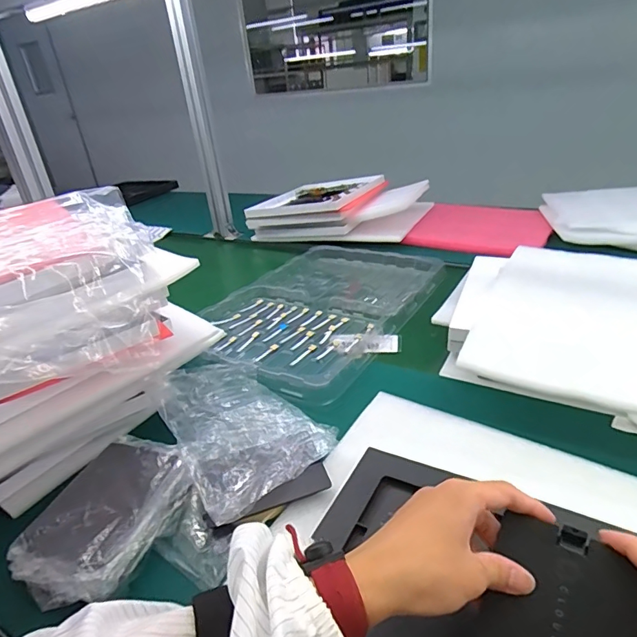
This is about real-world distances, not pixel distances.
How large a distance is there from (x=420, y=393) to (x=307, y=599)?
1.254ft

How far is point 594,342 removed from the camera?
20.53 inches

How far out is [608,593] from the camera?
26.8cm

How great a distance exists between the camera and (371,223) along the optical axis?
3.445 ft

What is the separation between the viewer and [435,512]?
268mm

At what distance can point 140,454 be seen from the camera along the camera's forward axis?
1.524ft

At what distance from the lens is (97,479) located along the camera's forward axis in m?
0.434

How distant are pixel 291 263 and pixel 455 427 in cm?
55.0

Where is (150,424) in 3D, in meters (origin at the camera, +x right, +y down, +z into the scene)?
(-0.218, 0.137, 0.587)

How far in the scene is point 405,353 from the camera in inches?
26.25

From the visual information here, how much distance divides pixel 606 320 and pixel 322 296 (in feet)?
1.487

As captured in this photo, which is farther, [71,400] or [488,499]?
[71,400]

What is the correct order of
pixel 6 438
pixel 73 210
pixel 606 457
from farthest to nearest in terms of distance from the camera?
pixel 73 210
pixel 606 457
pixel 6 438

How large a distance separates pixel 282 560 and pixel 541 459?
0.321m

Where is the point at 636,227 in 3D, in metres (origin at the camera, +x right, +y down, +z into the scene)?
(0.612, -0.176, 0.874)

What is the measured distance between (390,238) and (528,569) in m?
0.799

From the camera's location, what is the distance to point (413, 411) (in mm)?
529

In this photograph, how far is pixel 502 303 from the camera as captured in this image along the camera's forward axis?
24.04 inches

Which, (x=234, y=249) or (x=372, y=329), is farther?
(x=234, y=249)

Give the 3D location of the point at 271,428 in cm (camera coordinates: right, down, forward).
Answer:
(-5.2, 12.3, 50.8)

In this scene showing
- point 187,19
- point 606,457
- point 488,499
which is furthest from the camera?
point 187,19

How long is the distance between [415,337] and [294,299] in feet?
0.797

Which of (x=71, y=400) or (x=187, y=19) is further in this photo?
(x=187, y=19)
